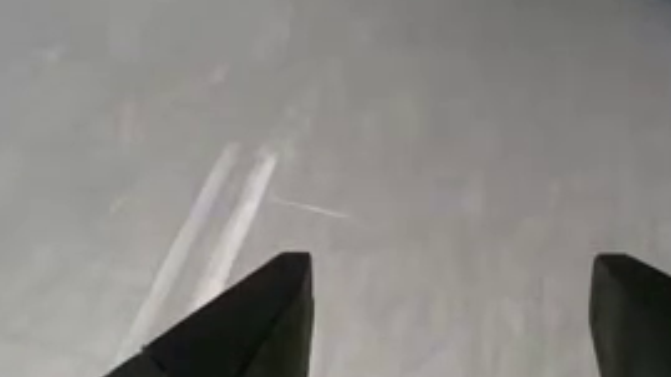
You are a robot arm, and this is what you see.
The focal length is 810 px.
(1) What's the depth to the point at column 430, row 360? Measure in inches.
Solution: 10.9
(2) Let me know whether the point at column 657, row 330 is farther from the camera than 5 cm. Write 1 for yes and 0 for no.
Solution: 1
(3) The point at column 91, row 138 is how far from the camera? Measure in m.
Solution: 0.348
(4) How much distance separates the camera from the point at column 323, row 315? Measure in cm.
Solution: 28.7
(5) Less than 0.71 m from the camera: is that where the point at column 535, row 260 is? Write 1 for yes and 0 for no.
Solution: 1
